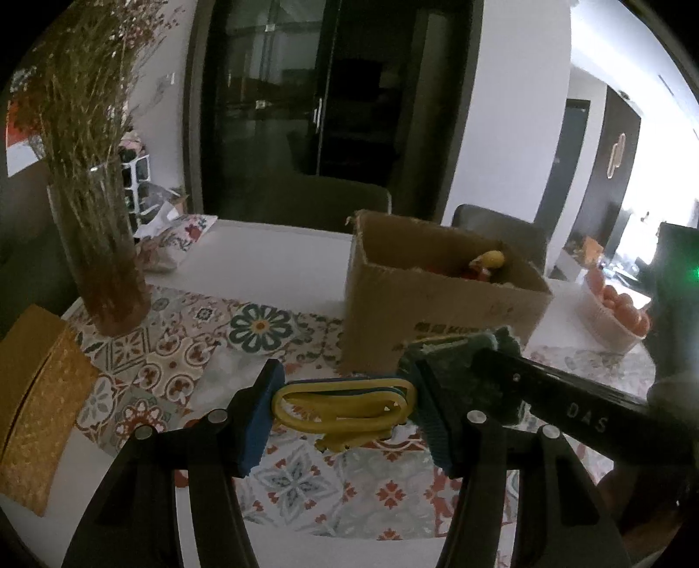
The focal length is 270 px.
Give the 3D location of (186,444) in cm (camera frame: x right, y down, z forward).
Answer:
(-4.9, 4.5, 6.2)

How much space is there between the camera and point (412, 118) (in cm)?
126.5

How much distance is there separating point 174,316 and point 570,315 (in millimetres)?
836

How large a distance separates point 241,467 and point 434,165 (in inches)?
65.78

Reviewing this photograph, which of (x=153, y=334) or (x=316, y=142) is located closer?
(x=153, y=334)

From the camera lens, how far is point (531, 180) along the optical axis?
3.855 feet

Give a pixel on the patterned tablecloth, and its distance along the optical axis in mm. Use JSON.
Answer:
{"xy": [184, 363], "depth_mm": 293}

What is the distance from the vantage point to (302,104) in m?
1.176

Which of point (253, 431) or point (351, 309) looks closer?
point (253, 431)

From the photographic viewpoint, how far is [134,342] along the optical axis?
0.976 ft

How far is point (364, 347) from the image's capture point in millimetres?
290

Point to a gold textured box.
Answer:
[39,406]

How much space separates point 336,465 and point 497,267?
1.113 ft

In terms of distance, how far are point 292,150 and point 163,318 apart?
4.379ft

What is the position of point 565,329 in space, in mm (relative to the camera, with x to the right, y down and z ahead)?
(490, 72, 449)

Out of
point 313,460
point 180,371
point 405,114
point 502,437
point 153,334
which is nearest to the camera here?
point 502,437

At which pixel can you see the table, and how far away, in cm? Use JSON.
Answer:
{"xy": [271, 258], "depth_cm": 51.2}

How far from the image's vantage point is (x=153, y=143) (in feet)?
3.878

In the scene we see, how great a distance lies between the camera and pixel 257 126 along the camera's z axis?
4.160ft

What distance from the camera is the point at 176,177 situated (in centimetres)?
134.4
